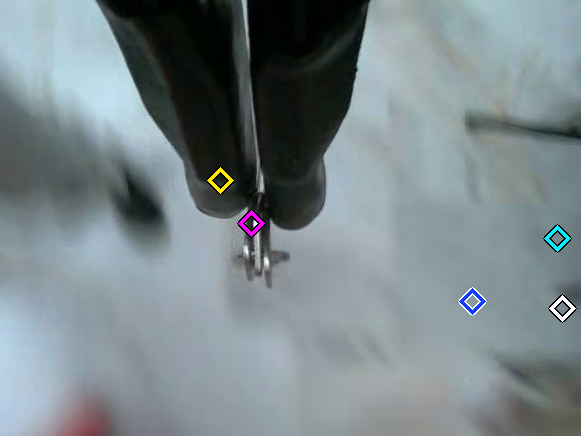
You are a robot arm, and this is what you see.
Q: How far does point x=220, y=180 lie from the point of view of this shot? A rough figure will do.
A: Looking through the camera, point x=220, y=180 is about 75 millimetres away.
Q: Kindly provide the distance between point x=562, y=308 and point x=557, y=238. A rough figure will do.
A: The segment joining point x=562, y=308 and point x=557, y=238 has a length of 183 millimetres.
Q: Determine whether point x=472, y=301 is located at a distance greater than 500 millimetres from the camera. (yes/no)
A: yes
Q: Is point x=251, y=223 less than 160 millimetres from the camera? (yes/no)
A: yes
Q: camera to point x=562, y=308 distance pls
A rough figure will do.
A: Relative to the camera, point x=562, y=308 sits at a depth of 917 millimetres.
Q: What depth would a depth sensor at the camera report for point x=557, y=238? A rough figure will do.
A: In camera coordinates, point x=557, y=238 has a depth of 885 millimetres.
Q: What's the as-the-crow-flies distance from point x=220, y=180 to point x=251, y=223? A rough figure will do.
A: As the crow flies, point x=220, y=180 to point x=251, y=223 is 19 millimetres.
